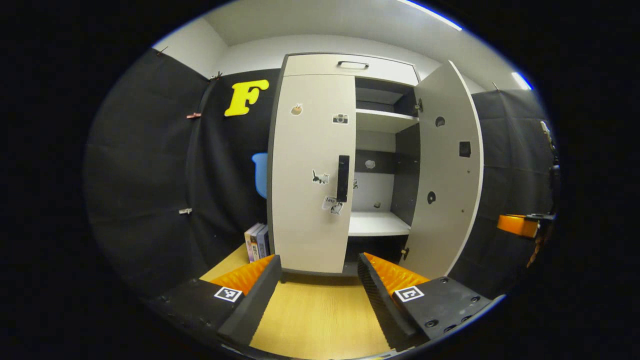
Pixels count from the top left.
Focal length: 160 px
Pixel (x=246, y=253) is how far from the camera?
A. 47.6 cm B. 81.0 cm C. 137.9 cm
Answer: B.
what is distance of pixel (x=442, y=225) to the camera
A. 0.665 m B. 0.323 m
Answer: B.
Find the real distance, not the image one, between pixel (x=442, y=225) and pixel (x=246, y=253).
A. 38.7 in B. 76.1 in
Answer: A.
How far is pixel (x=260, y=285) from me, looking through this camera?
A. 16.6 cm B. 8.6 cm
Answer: B.
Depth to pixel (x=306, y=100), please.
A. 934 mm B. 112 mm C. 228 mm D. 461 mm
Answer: D.
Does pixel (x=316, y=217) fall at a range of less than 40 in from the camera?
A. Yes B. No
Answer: A.
